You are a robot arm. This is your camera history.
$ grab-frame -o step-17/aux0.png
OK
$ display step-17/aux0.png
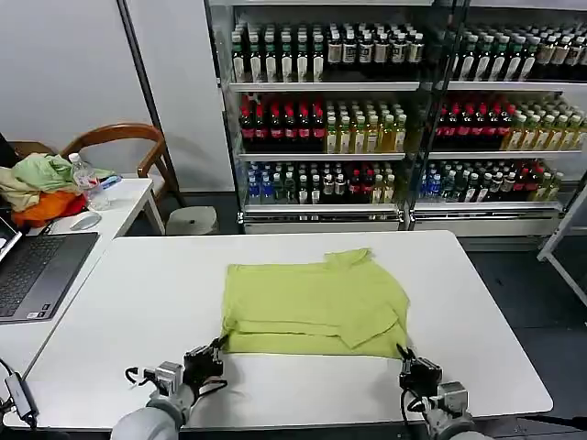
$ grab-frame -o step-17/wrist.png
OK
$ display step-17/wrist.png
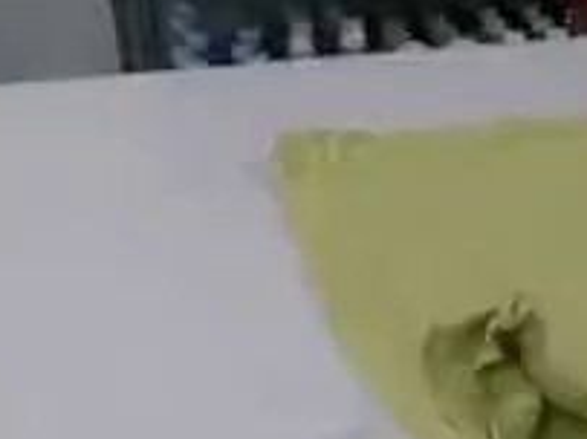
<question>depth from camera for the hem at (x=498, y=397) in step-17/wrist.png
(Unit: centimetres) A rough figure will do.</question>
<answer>25 centimeters</answer>
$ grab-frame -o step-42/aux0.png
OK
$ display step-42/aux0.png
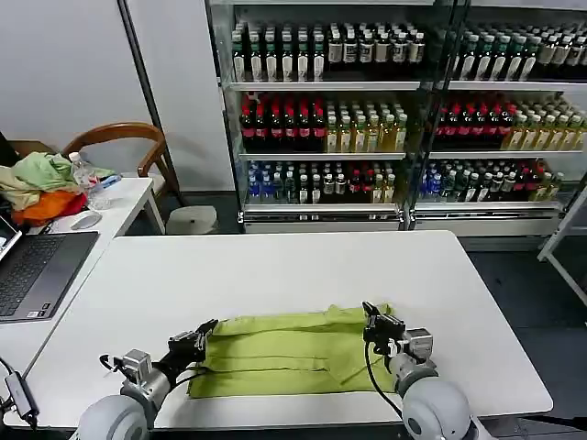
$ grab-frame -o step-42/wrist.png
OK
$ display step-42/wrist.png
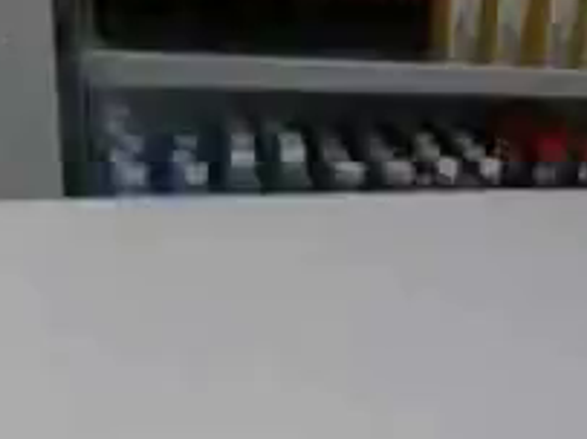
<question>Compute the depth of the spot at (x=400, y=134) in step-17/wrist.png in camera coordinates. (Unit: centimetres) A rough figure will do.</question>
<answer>44 centimeters</answer>
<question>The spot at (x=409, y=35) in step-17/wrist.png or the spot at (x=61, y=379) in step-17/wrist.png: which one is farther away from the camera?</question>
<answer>the spot at (x=409, y=35) in step-17/wrist.png</answer>
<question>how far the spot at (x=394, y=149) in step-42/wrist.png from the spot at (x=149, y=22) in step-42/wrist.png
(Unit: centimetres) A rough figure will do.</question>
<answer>41 centimeters</answer>
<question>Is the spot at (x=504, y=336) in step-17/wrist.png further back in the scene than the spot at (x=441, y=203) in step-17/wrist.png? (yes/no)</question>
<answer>no</answer>
